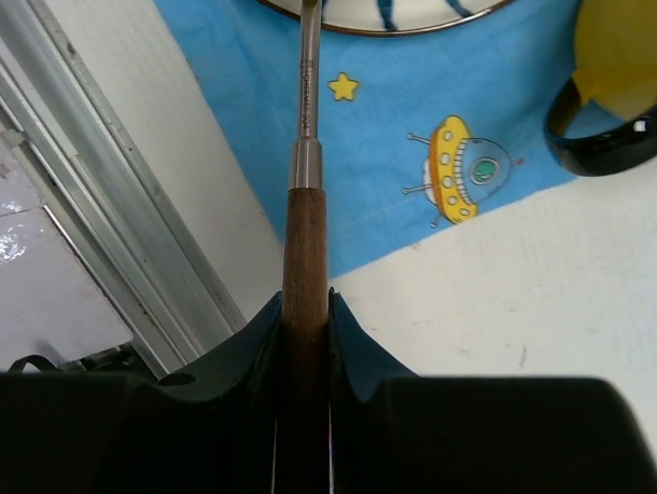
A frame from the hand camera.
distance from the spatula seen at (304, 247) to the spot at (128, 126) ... 14.1 centimetres
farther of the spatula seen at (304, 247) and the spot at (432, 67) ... the spot at (432, 67)
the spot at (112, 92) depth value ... 19.5 centimetres
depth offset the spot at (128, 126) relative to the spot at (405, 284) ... -3.3 centimetres
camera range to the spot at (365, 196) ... 21.1 centimetres
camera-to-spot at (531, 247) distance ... 22.4 centimetres
